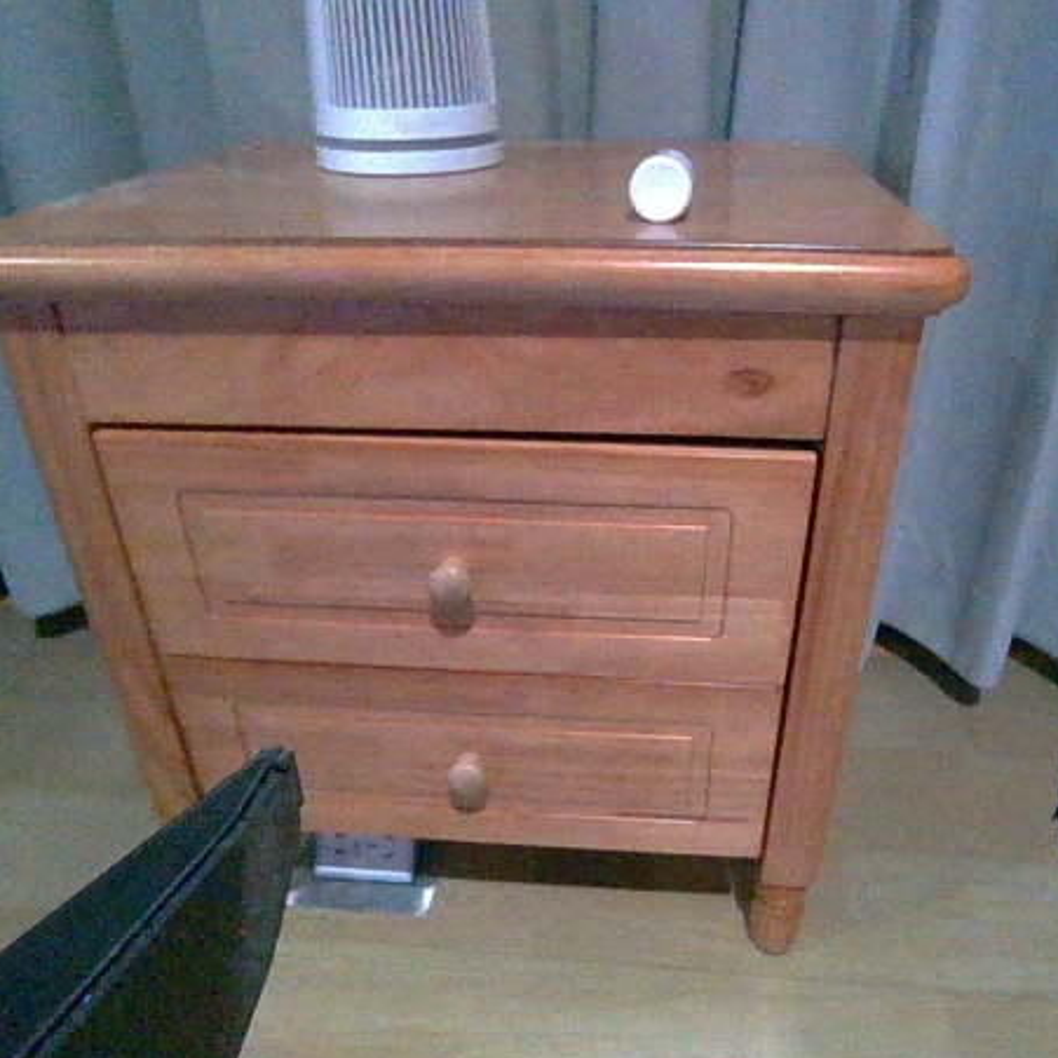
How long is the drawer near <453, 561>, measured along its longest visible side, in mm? 380 mm
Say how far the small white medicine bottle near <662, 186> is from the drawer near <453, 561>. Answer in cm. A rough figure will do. 22 cm
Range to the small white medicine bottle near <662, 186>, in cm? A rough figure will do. 46 cm
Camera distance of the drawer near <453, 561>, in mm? 517 mm
